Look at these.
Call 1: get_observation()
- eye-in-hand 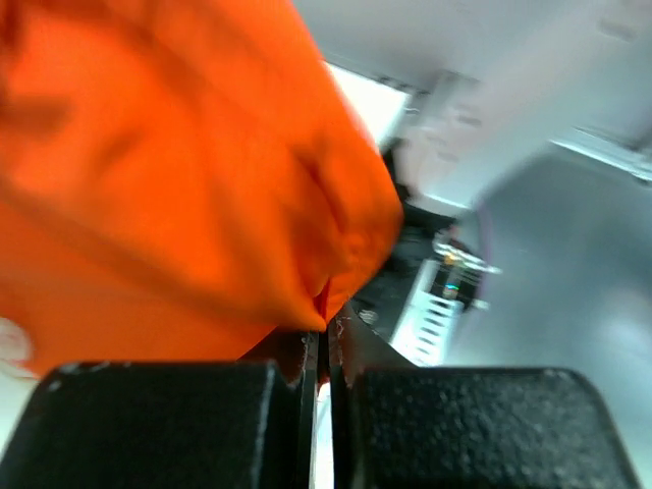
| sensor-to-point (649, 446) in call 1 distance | 14.7 in |
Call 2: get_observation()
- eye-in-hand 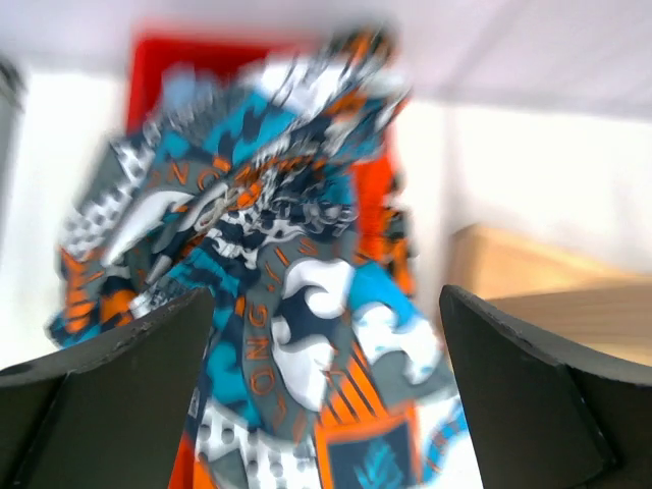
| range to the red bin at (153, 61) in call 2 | 17.7 in |
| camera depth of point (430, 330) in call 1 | 16.1 in |
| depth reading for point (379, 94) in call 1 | 22.1 in |
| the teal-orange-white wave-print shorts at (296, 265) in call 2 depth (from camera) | 11.7 in |
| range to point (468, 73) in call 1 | 22.1 in |
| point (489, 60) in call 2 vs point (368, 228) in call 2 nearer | point (368, 228) in call 2 |
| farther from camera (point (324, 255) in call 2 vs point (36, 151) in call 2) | point (36, 151) in call 2 |
